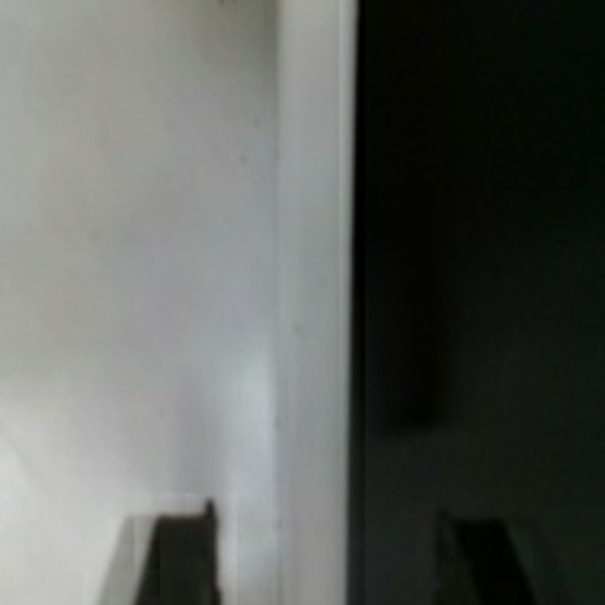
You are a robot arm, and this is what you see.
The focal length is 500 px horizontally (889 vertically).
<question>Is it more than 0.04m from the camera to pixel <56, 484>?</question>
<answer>yes</answer>
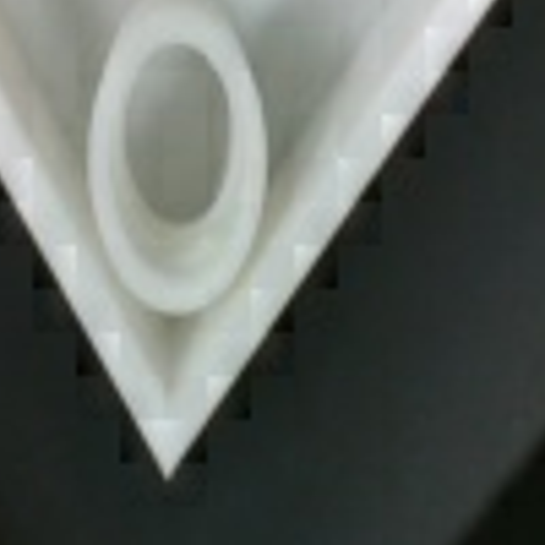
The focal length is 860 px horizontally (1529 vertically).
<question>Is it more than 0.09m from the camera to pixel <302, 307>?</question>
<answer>yes</answer>
